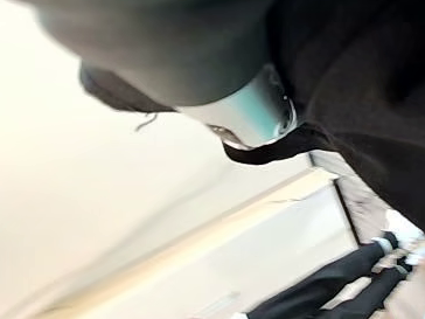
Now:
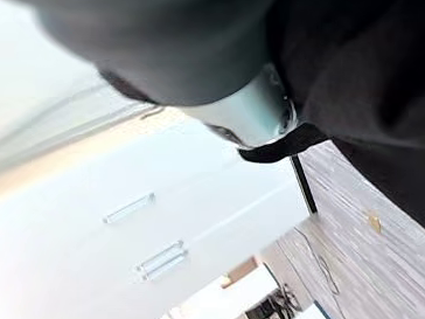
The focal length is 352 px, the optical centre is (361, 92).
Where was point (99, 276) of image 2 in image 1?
out of view
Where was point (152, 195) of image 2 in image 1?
[236, 294]
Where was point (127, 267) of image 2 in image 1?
out of view
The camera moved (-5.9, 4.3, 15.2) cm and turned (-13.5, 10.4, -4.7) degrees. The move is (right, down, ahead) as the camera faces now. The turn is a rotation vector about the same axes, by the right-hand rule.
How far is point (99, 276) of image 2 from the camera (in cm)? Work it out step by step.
Match in image 1: out of view, so can't triangulate
Estimated depth ≈ 123.2 cm
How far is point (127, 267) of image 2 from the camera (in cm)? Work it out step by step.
Match in image 1: out of view, so can't triangulate
Estimated depth ≈ 128.4 cm
